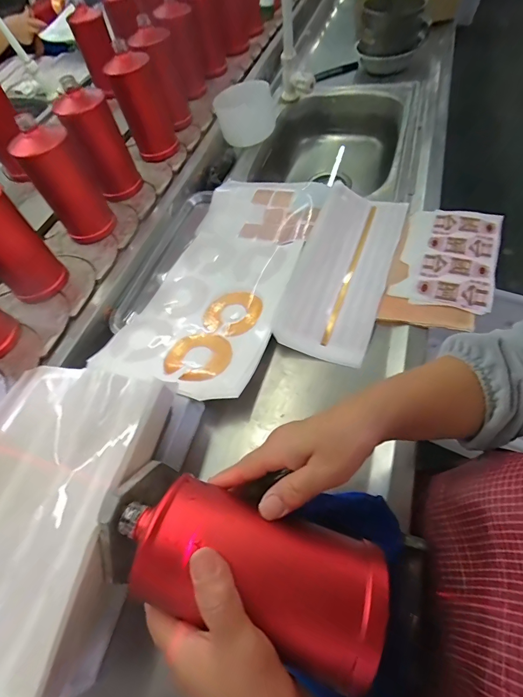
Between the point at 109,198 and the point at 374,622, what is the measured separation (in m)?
0.76

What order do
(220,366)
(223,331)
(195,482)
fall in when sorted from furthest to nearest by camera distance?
(223,331), (220,366), (195,482)

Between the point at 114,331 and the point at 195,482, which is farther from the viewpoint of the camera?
the point at 114,331

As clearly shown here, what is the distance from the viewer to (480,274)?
47.6cm

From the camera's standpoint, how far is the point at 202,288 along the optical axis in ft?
1.85

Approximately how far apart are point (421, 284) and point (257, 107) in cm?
52.6

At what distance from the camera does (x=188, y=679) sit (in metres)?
0.20

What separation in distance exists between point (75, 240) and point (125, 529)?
0.55 m

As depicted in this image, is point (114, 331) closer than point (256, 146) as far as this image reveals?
Yes

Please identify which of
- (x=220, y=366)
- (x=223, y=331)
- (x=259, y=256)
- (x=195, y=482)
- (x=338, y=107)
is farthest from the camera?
(x=338, y=107)

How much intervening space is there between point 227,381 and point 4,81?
4.667 ft

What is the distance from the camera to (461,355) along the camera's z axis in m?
0.32

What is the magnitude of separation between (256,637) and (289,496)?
0.265 ft

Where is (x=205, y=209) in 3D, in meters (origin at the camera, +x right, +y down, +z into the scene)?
(-0.109, -0.269, 0.668)

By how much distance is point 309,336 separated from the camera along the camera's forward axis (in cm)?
46.9

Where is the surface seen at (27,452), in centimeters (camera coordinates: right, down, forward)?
(-26.8, 11.9, 39.6)

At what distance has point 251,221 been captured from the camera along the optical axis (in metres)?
0.63

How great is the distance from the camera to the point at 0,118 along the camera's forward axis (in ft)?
2.25

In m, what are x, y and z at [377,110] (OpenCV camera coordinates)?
(0.288, -0.591, 0.856)

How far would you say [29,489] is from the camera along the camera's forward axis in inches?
14.75

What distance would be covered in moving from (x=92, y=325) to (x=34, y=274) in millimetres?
125

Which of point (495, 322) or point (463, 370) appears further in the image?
point (495, 322)

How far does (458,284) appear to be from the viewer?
46.7 cm
